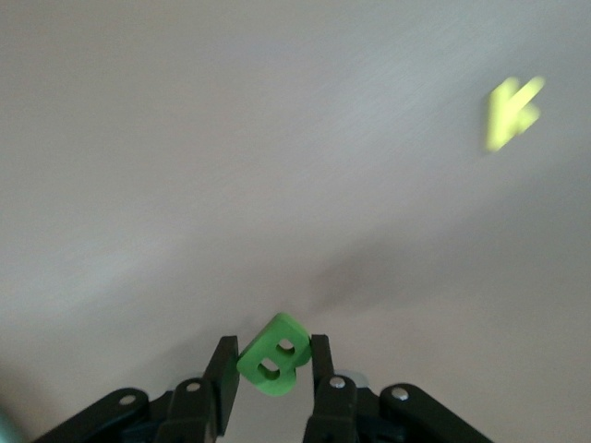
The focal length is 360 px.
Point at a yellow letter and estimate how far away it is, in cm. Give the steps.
Position in the image: (513, 113)
Edge pixels: (487, 111), (538, 117)
Size in the image = √((538 - 487)² + (117 - 111)²) = 51 px
Actual size ≈ 2.8 cm
Distance = focal length × actual size / size in the image = 360 × 2.8 / 51 = 19.8 cm
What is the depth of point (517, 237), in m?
0.198
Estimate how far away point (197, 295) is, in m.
0.221
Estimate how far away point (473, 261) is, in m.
0.202
